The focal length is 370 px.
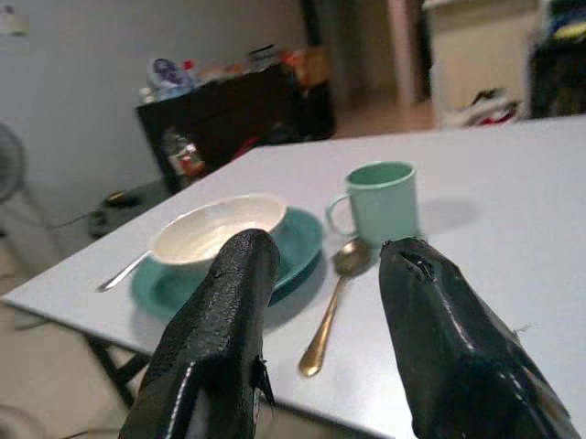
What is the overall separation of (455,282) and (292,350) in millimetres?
286

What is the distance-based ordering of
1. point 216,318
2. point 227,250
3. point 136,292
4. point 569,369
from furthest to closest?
point 136,292 > point 569,369 > point 227,250 > point 216,318

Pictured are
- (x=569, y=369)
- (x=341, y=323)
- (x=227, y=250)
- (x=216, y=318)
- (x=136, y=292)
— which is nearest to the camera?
(x=216, y=318)

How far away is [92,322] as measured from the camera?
452mm

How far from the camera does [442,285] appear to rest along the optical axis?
7.0cm

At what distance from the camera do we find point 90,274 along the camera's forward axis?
1.871 feet

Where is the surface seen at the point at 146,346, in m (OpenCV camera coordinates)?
(-0.154, 0.129, 0.385)

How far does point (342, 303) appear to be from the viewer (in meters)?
0.377

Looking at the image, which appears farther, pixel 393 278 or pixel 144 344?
pixel 144 344

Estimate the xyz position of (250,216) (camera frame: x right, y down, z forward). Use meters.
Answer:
(-0.056, -0.006, 0.474)

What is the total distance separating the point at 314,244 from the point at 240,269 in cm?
35.5

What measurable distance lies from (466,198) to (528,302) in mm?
210

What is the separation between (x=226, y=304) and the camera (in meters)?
0.067

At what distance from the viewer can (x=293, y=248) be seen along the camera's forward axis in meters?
0.452

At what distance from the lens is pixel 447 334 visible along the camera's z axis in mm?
63

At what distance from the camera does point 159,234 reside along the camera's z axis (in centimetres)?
45.1

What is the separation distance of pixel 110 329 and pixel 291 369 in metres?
0.237

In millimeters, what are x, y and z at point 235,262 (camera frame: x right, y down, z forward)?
(-12, 9, 77)

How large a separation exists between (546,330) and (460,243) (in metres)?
0.143

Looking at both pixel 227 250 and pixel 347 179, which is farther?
pixel 347 179

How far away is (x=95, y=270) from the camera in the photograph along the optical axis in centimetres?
57.9

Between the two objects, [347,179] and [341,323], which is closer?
[341,323]

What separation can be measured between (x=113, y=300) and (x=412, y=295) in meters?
0.489
